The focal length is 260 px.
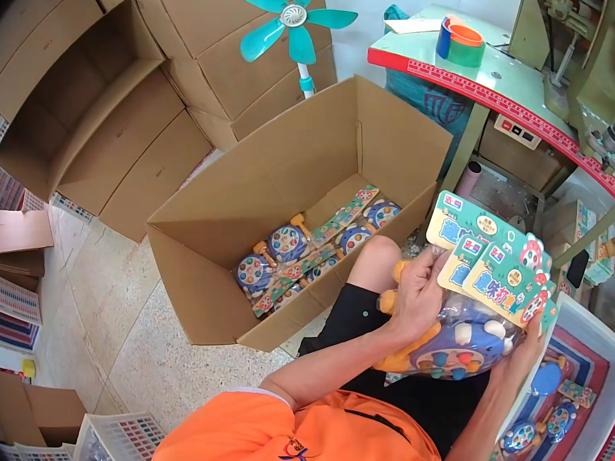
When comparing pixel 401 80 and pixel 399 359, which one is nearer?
pixel 399 359

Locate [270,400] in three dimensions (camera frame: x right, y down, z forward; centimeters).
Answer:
(-5.1, 21.2, 27.0)

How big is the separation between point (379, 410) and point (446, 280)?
0.975 ft

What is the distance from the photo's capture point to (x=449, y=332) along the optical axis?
0.996 feet

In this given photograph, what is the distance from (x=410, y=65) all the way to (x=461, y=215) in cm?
36.5

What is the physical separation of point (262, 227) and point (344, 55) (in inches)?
40.21

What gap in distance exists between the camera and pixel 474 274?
239 millimetres

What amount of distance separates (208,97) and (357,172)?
2.413ft

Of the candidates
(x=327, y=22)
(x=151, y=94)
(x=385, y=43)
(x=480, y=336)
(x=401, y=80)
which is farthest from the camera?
(x=151, y=94)

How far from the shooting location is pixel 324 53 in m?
1.220

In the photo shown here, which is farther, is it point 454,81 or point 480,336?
point 454,81

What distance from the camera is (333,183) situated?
43.54 inches

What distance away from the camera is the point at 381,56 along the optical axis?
0.447m

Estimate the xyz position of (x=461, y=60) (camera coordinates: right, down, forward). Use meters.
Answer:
(0.316, -0.368, 0.382)

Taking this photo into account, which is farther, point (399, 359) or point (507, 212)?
point (507, 212)

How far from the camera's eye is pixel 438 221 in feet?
0.879

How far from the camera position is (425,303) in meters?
0.258

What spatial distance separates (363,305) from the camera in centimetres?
48.4

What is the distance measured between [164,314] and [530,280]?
1.386 m

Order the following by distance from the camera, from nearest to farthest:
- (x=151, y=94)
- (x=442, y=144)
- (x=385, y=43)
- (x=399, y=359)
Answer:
1. (x=399, y=359)
2. (x=385, y=43)
3. (x=442, y=144)
4. (x=151, y=94)

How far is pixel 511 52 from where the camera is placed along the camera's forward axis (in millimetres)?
380

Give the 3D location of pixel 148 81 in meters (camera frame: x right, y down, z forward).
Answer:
(-0.724, -0.656, 0.833)

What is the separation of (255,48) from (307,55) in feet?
0.600
